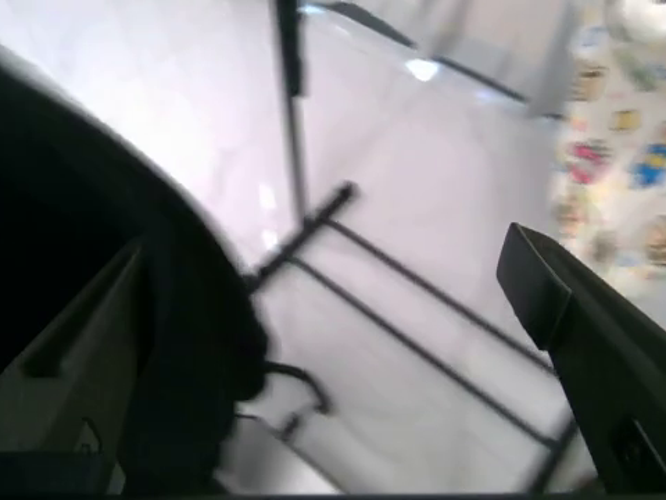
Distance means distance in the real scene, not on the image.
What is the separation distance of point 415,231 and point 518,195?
0.974ft

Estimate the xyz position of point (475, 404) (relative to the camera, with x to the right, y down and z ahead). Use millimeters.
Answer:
(291, 320, 955)

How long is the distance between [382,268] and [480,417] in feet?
1.268

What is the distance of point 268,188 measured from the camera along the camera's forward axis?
4.061 feet

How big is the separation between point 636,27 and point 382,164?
96.3 centimetres

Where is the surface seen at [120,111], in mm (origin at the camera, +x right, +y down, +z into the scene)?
(-688, -446, 1400)

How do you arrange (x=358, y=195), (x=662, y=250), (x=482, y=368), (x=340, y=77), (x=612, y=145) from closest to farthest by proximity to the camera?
(x=662, y=250)
(x=612, y=145)
(x=482, y=368)
(x=358, y=195)
(x=340, y=77)

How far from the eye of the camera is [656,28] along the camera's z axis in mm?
307

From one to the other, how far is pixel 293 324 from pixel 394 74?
0.895m

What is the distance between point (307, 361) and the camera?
0.996 m

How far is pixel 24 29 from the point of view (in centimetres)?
163.9

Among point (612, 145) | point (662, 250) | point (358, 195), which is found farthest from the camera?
point (358, 195)

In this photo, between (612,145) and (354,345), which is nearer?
(612,145)

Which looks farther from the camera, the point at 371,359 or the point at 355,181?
the point at 355,181

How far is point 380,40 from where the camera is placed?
1541mm

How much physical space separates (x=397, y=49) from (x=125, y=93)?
0.915 metres

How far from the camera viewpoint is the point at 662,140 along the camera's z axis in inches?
15.50

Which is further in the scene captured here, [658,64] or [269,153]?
[269,153]

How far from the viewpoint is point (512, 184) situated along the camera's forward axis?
1.239 meters

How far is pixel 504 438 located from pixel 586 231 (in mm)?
617

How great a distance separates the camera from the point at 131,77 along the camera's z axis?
1.484 m

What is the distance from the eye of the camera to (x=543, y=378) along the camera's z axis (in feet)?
3.216

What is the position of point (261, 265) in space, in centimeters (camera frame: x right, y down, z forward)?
(-17.5, 3.8, 107.8)
